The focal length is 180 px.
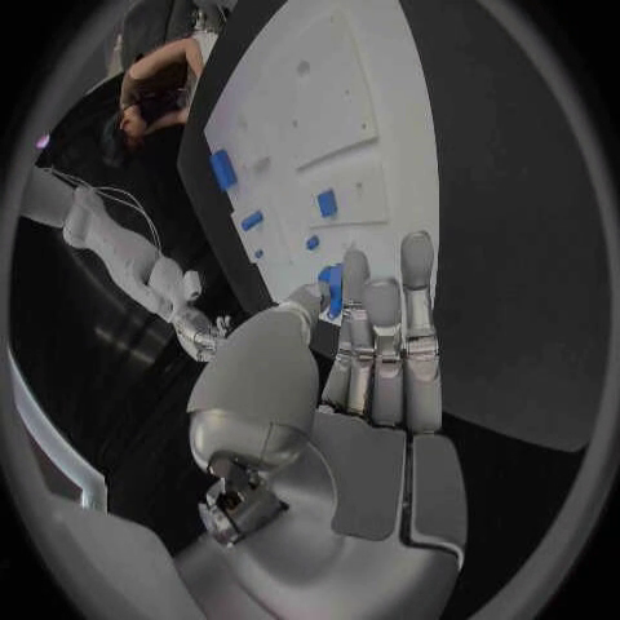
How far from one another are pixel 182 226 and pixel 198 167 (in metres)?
0.854

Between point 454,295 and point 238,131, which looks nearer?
point 454,295

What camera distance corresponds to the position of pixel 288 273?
1.127ft

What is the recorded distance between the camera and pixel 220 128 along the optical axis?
0.228m

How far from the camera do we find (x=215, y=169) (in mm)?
254

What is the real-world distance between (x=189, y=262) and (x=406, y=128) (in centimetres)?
128.8

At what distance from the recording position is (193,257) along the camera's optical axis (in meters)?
1.016

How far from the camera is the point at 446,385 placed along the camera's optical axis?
0.227 meters

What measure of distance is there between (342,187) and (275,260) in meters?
0.195

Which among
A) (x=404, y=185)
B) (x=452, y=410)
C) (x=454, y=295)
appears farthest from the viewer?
(x=452, y=410)

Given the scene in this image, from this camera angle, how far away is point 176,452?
2.689 feet

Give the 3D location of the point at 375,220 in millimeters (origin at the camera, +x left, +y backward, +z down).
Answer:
(-65, -166, -75)

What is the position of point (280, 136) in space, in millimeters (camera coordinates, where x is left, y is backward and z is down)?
(40, -178, -176)

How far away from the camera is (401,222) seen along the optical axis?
0.155 m

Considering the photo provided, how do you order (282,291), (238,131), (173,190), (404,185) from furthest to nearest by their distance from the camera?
1. (173,190)
2. (282,291)
3. (238,131)
4. (404,185)

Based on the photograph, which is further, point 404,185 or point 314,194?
point 314,194

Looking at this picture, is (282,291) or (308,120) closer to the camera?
(308,120)

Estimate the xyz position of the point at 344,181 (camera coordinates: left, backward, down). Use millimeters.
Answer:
(-33, -163, -108)

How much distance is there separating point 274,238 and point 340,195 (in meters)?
0.155

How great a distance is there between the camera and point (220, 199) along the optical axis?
37.4 cm

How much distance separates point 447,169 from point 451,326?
0.145 metres

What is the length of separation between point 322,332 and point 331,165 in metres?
0.282

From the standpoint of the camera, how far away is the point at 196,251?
1.031 metres
